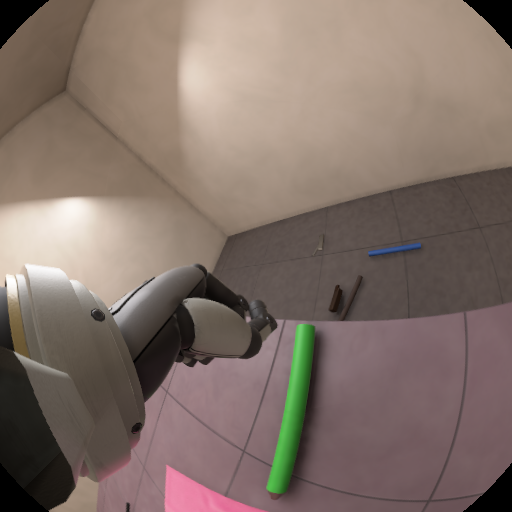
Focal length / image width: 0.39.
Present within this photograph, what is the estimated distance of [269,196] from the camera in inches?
59.77

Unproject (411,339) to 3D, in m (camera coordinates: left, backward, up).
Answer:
(-0.150, -0.138, -0.081)

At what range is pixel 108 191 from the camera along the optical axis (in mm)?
1238

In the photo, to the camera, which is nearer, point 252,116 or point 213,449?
point 213,449

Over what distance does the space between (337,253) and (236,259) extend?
948 millimetres

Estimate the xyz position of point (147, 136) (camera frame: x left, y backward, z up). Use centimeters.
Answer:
(88.4, -124.3, 97.4)

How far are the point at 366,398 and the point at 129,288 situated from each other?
1608 millimetres

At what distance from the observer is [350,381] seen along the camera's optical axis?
155 mm

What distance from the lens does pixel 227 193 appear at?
1.616 metres

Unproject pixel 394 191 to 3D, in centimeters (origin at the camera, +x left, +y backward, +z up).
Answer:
(-93.3, -106.1, 43.4)

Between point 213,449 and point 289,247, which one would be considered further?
point 289,247

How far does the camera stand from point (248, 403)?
0.205m

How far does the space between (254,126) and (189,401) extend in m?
1.307

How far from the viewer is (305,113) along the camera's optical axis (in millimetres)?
883

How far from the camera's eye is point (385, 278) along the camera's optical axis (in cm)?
84.0

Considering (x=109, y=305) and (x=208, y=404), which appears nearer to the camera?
(x=208, y=404)

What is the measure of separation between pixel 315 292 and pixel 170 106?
5.040 feet

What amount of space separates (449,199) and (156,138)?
209.4cm

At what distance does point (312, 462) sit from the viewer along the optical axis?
4.54 inches

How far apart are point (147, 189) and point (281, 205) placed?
118.5cm

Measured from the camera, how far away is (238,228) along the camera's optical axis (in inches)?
78.64

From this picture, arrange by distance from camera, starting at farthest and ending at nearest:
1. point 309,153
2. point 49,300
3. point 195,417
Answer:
point 309,153 → point 195,417 → point 49,300

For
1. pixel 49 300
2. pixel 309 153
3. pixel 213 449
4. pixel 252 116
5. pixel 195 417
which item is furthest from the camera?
pixel 309 153
